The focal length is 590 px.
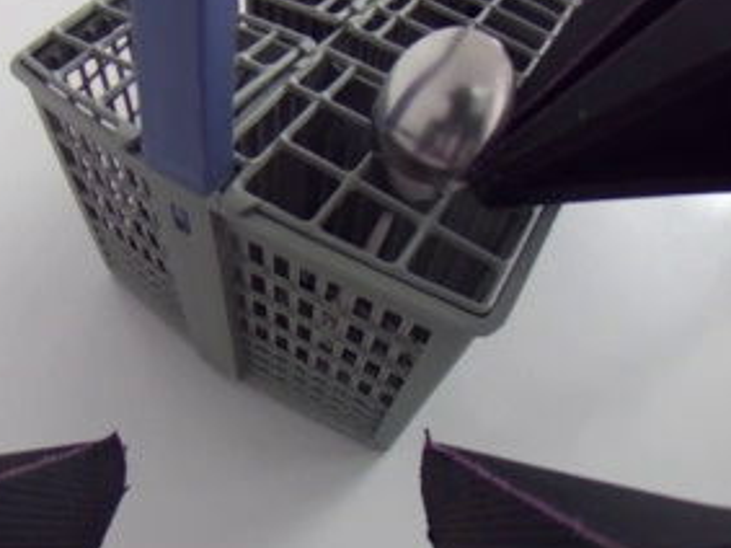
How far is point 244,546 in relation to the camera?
0.191 m

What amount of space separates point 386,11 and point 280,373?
0.122m

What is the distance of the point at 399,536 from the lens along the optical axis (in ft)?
0.658

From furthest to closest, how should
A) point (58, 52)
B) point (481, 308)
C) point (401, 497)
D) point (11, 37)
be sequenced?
point (11, 37) → point (401, 497) → point (58, 52) → point (481, 308)

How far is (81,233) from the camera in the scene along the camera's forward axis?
248mm

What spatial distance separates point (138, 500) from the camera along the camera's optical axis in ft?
0.633

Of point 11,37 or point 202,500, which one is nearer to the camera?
point 202,500

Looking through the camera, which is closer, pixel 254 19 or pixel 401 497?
pixel 254 19

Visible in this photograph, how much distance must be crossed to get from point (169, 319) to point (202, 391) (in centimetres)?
3.2

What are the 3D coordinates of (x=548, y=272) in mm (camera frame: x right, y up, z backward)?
(88, 1, -271)

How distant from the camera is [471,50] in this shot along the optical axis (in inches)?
4.33

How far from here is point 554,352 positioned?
0.249 m

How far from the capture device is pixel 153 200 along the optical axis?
0.444 feet

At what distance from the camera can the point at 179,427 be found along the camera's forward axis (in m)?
0.210

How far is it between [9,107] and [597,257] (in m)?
0.335

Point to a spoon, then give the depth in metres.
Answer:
(445, 102), 0.111 metres

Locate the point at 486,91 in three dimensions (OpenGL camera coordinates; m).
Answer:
(0.024, 0.036, -0.111)

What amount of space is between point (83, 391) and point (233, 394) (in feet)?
0.202
